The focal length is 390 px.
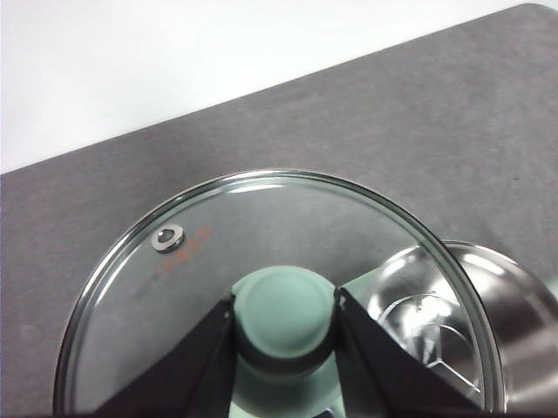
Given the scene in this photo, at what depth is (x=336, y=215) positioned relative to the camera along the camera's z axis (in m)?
0.179

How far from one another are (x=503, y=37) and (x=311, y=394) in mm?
762

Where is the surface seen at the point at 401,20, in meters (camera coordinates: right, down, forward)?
(0.178, -0.292, 0.613)

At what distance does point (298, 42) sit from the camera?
1.775 ft

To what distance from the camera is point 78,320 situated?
15.0 cm

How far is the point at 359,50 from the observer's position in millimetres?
621

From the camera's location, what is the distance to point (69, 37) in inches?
15.23

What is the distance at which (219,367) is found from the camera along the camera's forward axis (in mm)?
94

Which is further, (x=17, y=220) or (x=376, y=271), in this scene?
(x=17, y=220)

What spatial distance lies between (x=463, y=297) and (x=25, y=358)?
0.396m

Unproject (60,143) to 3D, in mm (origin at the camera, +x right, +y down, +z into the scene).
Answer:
(-271, -80, 480)

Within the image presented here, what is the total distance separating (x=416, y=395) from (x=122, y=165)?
48.6 cm

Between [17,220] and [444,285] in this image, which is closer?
[444,285]

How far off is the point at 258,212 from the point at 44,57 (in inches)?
13.49

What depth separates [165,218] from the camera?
0.169 metres

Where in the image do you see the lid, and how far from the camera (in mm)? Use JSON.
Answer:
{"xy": [175, 296], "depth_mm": 165}

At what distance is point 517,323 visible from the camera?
29.8 cm

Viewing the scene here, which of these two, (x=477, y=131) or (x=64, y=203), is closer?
(x=64, y=203)
